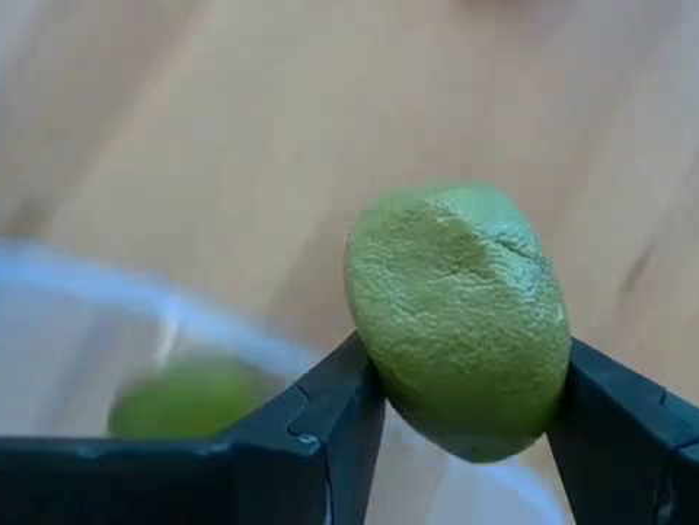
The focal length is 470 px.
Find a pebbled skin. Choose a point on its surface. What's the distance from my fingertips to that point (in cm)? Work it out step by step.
Where the fingertips would meet: at (449, 350), depth ≈ 11.0 cm
Pebbled skin: at (455, 296), depth ≈ 8.4 cm
Forward = object depth - fingertip depth = 8.4 - 11.0 = -2.6 cm
Right of the fingertips ≈ -0.1 cm
Down from the fingertips ≈ -1.4 cm
Straight-line distance = √(forward² + right² + down²) = √((-2.6)² + (-0.1)² + (-1.4)²) = 3.0 cm
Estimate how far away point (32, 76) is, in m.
0.19
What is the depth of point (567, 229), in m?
0.23
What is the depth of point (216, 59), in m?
0.20
